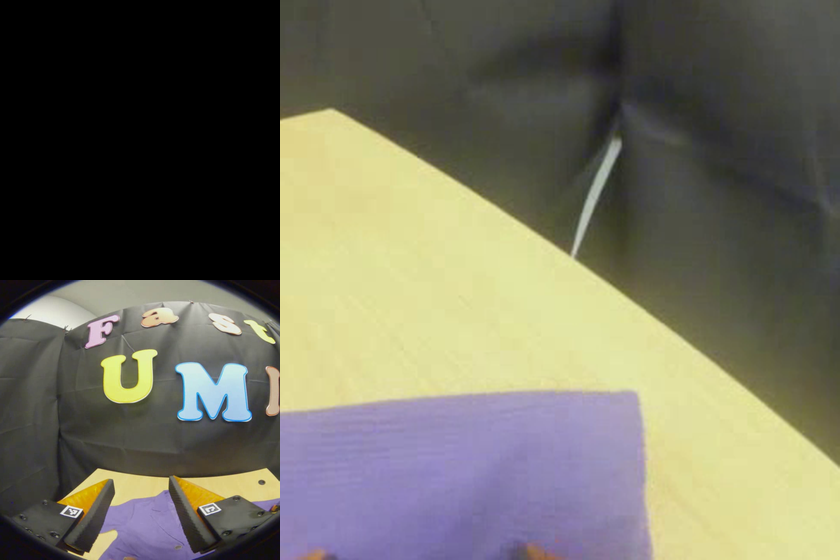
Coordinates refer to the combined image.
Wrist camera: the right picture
[request] I want to know how far the spot at <821, 311> is from the spot at <782, 172>. Give it in cm.
[reply] 13.7 cm
[request] Please compute the straight-line distance between the spot at <380, 14> and the spot at <452, 100>. Give it in cm.
[reply] 11.6 cm
[request] how about the spot at <821, 311>, is it farther than 80 cm from the camera
[reply] no
[request] Checking: how far is the spot at <782, 172> from my camera right now, in cm?
[reply] 43.9 cm
[request] So how far away from us is the spot at <825, 59> in this picture, in cm?
[reply] 38.4 cm
[request] Could you figure out which of the spot at <664, 165> and the spot at <380, 14> is farther away?
[reply] the spot at <664, 165>
[request] Please tell me the depth of the spot at <452, 100> as seen from the camera. Give it in cm.
[reply] 48.2 cm
